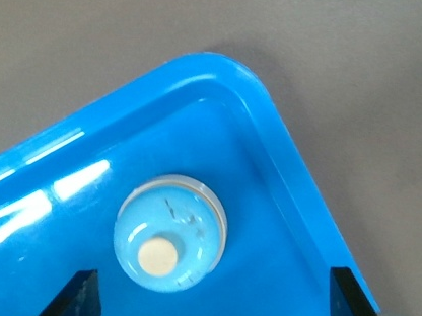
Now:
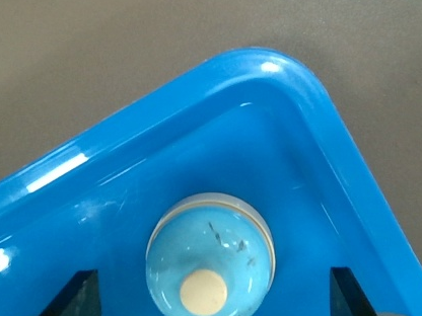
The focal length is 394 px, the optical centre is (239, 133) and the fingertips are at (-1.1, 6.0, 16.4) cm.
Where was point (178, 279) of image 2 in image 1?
[138, 246]
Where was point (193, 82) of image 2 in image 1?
[157, 79]
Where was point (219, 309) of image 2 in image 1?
[170, 271]
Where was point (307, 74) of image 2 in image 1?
[252, 77]
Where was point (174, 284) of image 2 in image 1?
[135, 250]
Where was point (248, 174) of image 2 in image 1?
[205, 159]
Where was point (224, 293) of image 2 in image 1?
[175, 258]
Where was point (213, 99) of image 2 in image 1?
[174, 95]
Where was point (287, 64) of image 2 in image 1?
[235, 68]
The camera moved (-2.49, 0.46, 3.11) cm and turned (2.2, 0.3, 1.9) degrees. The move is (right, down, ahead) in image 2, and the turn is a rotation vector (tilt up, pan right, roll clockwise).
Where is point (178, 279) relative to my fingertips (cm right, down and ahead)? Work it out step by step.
In image 1: (138, 246)
Lens distortion: small
With the camera's turn undone = (138, 246) rotated by (-2.2, -0.3, -1.9) degrees = (139, 266)
Shift in x = 139 - 178 = -39 px
Pixels from centre = 139 - 239 = -100 px
Depth = (focal length · move right - pixels from centre · move ahead) / shift = (394 · (-2.49) - (-100) · 3.11) / (-39) = (-981.06 - (-311)) / (-39) = -670.06 / (-39) = 17.2 cm
Right of the camera = (x - centre x) · depth / focal length = (178 - 239) · 17.2 / 394 = -2.7 cm
Down from the camera = (y - centre y) · depth / focal length = (279 - 133) · 17.2 / 394 = 6.4 cm
Offset = (right, down, depth) - fingertips = (-2.7, 6.4, 17.2) - (-1.1, 6.0, 16.4) = (-1.6, 0.4, 0.8) cm
Would closing now pinch that exact spot? maybe
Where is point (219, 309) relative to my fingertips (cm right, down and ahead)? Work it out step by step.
In image 1: (170, 271)
Lens distortion: small
With the camera's turn undone = (170, 271) rotated by (-2.2, -0.3, -1.9) degrees = (172, 291)
Shift in x = 172 - 219 = -47 px
Pixels from centre = 172 - 239 = -67 px
Depth = (focal length · move right - pixels from centre · move ahead) / shift = (394 · (-2.49) - (-67) · 3.11) / (-47) = (-981.06 - (-208.37)) / (-47) = -772.69 / (-47) = 16.4 cm
Right of the camera = (x - centre x) · depth / focal length = (219 - 239) · 16.4 / 394 = -0.8 cm
Down from the camera = (y - centre y) · depth / focal length = (309 - 133) · 16.4 / 394 = 7.3 cm
Offset = (right, down, depth) - fingertips = (-0.8, 7.3, 16.4) - (-1.1, 6.0, 16.4) = (0.3, 1.3, 0.0) cm
Would closing now pinch that exact spot? maybe
